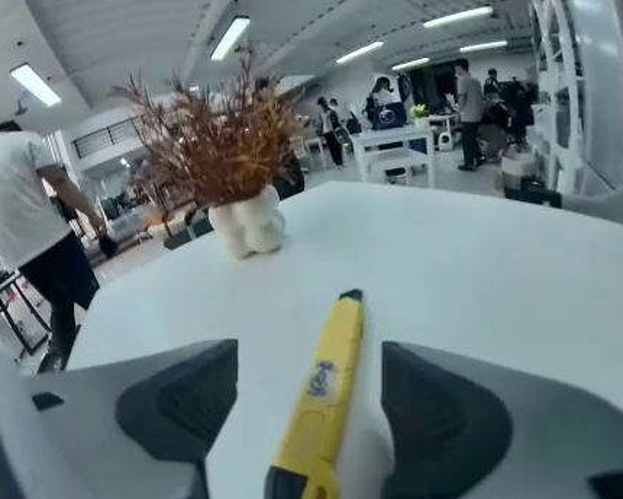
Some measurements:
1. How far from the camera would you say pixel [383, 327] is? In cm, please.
16.2 cm
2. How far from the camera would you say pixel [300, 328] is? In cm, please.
18.1 cm
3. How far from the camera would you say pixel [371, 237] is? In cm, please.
28.4 cm
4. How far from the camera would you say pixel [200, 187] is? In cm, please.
23.7 cm
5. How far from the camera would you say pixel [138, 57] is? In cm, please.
199.9 cm
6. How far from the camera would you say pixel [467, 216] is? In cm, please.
26.8 cm
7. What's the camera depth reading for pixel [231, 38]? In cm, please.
209.6 cm
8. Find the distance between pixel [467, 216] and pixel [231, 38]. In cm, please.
356.1 cm
